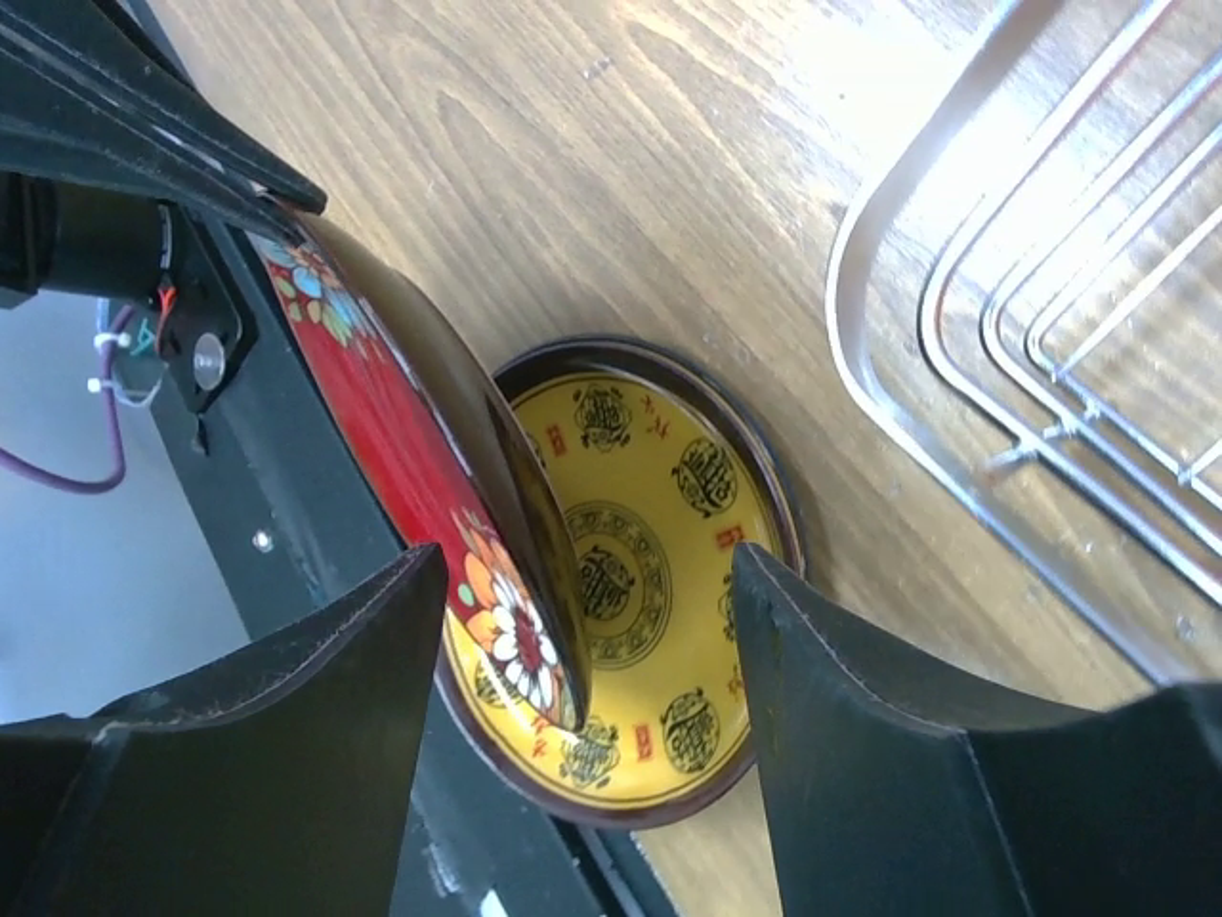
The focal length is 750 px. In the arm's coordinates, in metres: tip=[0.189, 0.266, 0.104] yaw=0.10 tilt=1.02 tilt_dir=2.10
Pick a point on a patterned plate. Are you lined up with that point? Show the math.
Patterned plate: at (663, 478)
Going straight down, the gripper lands at: (752, 533)
Error right in the image ≈ -0.031 m
Error up in the image ≈ 0.015 m
Image right, in the arm's axes = (cos(yaw), sin(yaw)) = (cos(0.10), sin(0.10)) = (0.995, 0.100)
Image up, in the arm's axes = (-sin(yaw), cos(yaw)) = (-0.100, 0.995)
Move = error right · image right + error up · image up = -0.031 · (0.995, 0.100) + 0.015 · (-0.100, 0.995) = (-0.032, 0.012) m
Goal = tip + move = (0.189, 0.266) + (-0.032, 0.012) = (0.157, 0.278) m
Length of the move = √((-0.032)² + 0.012²) = 0.034 m
Lined up (within 0.02 m)? 0.034 ≥ 0.02, so no
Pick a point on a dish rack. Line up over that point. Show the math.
Dish rack: at (1024, 276)
Going straight down, the gripper lands at: (752, 533)
Error right in the image ≈ 0.070 m
Error up in the image ≈ 0.064 m
Image right, in the arm's axes = (cos(yaw), sin(yaw)) = (cos(0.10), sin(0.10)) = (0.995, 0.100)
Image up, in the arm's axes = (-sin(yaw), cos(yaw)) = (-0.100, 0.995)
Move = error right · image right + error up · image up = 0.070 · (0.995, 0.100) + 0.064 · (-0.100, 0.995) = (0.063, 0.071) m
Goal = tip + move = (0.189, 0.266) + (0.063, 0.071) = (0.252, 0.337) m
Length of the move = √(0.063² + 0.071²) = 0.095 m
Already lined up (within 0.02 m)? 0.095 ≥ 0.02, so no
